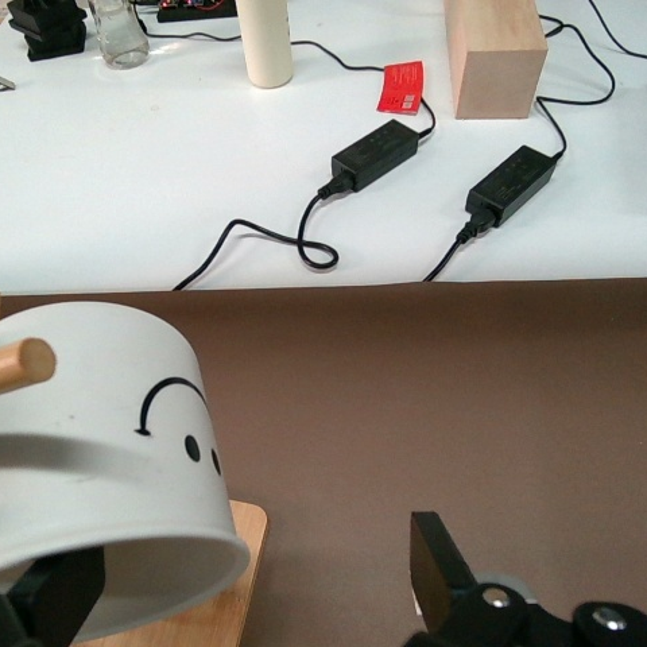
1. What offset, measured in the gripper's frame, separates the fingertips from the cup located at (97, 454) (cm)?
left 4.0 centimetres / up 3.2 centimetres / back 2.7 centimetres
